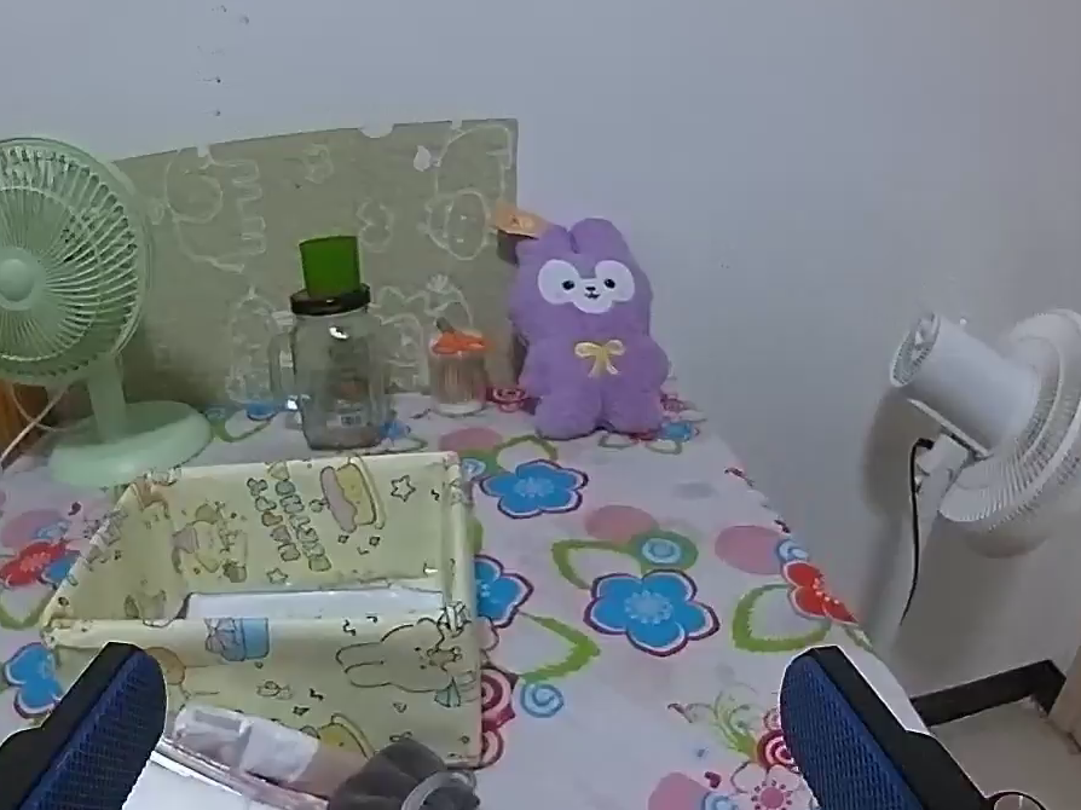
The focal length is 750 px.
Q: A person faces the camera. To push the purple plush rabbit toward the green desk fan, which way should they slide it, their right or left?
a: left
b: right
A: b
Q: After trading the spots of the green desk fan and the purple plush rabbit, which way would the purple plush rabbit have moved in the picture, right or left?
a: right
b: left
A: b
